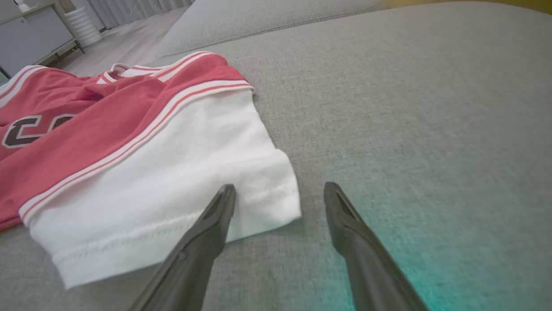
the sleeve at (168, 172) depth (cm) = 12.4
far object pixel (481, 149) vs pixel (188, 105) = pixel (188, 105)
range pixel (513, 229) to the sleeve at (168, 172) (cm) = 16.4
range offset pixel (274, 12) behind pixel (189, 278) (cm) = 42.1
